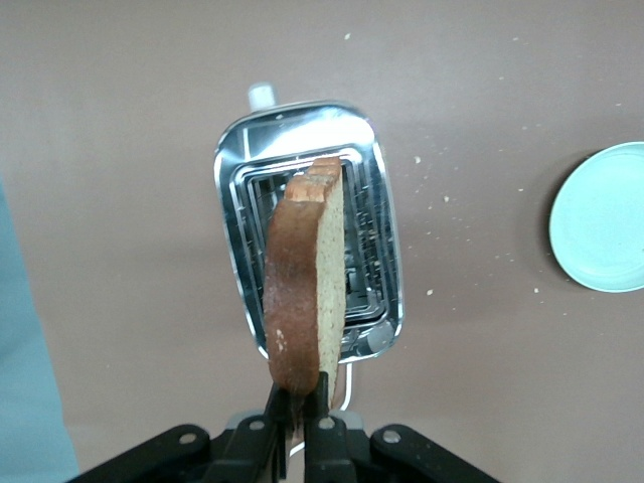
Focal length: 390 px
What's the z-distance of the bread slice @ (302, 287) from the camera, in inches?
4.9
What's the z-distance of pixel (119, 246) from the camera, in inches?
21.5
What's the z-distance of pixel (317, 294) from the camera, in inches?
5.0
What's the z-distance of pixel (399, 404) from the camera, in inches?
23.3
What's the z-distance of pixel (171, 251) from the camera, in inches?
21.5
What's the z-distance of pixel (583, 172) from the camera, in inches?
19.8
